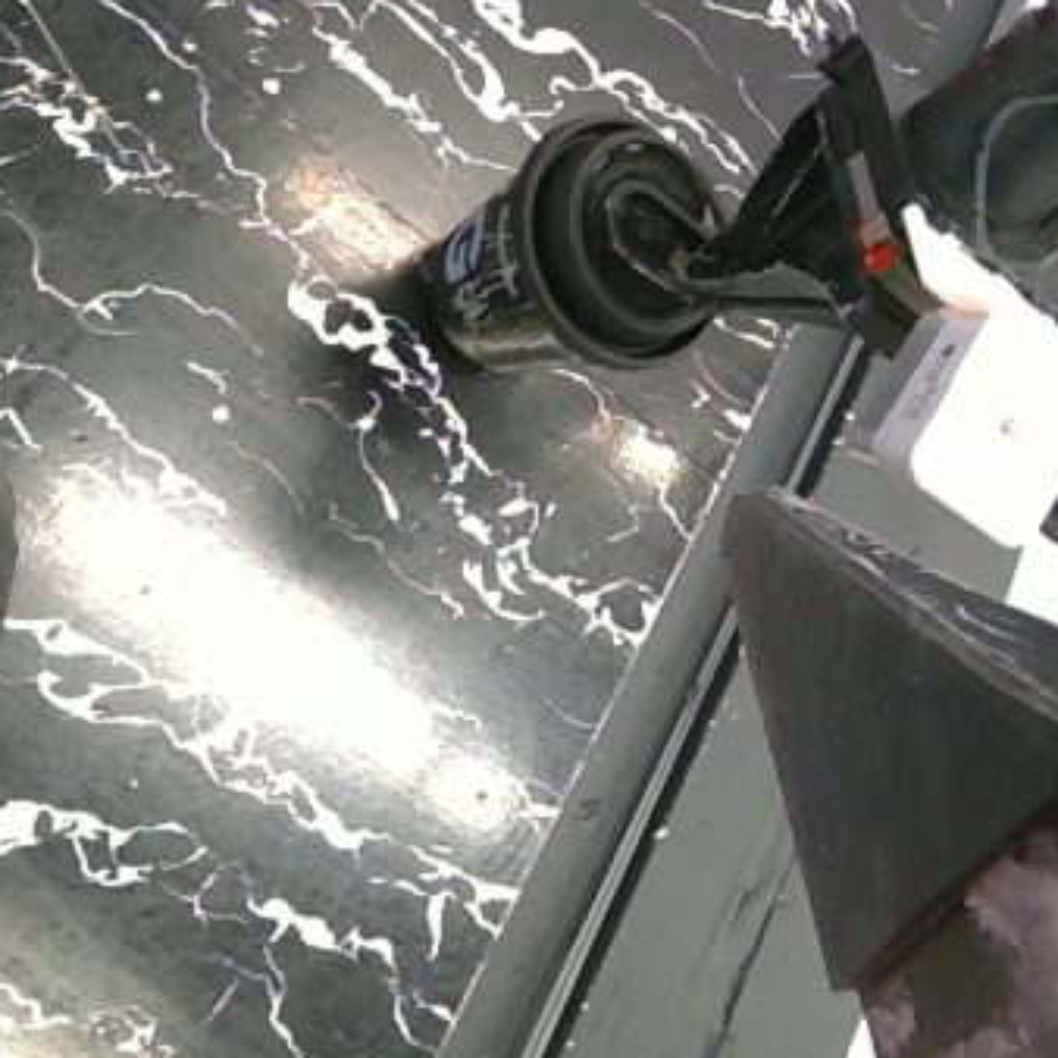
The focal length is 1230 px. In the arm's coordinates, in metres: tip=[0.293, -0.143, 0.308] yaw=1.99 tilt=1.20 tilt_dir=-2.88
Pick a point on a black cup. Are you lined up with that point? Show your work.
Black cup: at (530, 280)
Spot straight below the gripper: (50, 650)
Offset right in the image ≈ 0.133 m
Offset up in the image ≈ 0.121 m
Image right, in the arm's axes = (cos(yaw), sin(yaw)) = (cos(1.99), sin(1.99)) = (-0.407, 0.913)
Image up, in the arm's axes = (-sin(yaw), cos(yaw)) = (-0.913, -0.407)
Move = offset right × image right + offset up × image up = 0.133 × (-0.407, 0.913) + 0.121 × (-0.913, -0.407) = (-0.165, 0.072) m
New position = tip + move = (0.293, -0.143) + (-0.165, 0.072) = (0.128, -0.071) m
Length of the move = √((-0.165)² + 0.072²) = 0.180 m
Lined up (within 0.02 m)? 0.180 ≥ 0.02, so no
